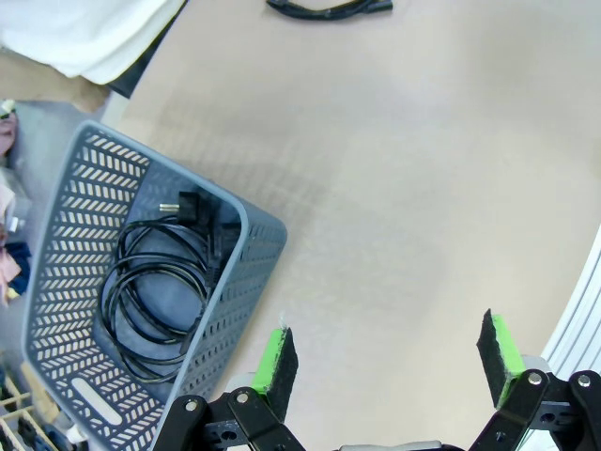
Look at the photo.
Prompt: point column 146, row 230 further from lens than point column 485, row 244
Response: yes

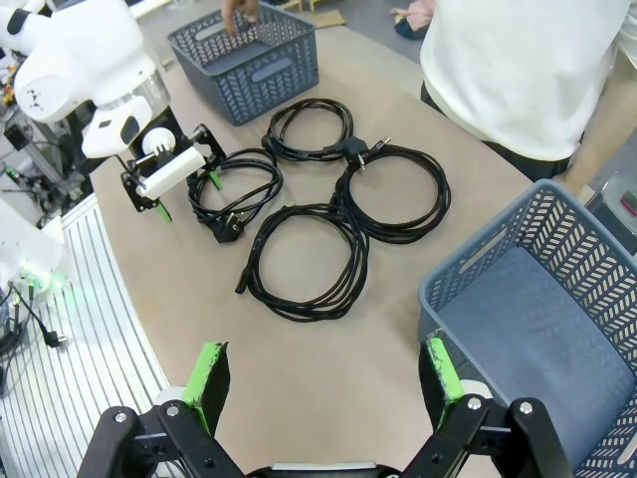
Prompt: point column 614, row 176 further from lens than point column 313, row 43
Response: yes

